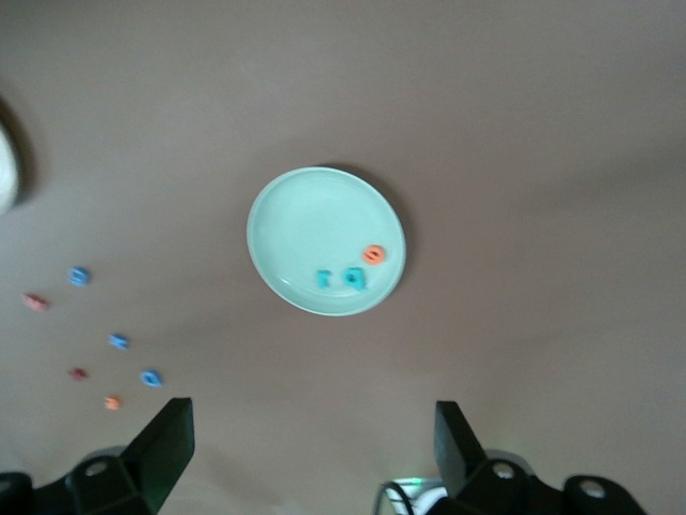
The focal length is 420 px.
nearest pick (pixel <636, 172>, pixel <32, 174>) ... pixel <636, 172>
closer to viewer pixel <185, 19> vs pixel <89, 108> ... pixel <185, 19>
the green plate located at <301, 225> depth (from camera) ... 53.2 centimeters
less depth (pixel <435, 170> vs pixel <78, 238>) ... pixel <435, 170>
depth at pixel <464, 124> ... 44.0 centimeters
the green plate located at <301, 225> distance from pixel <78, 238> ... 36.8 centimeters
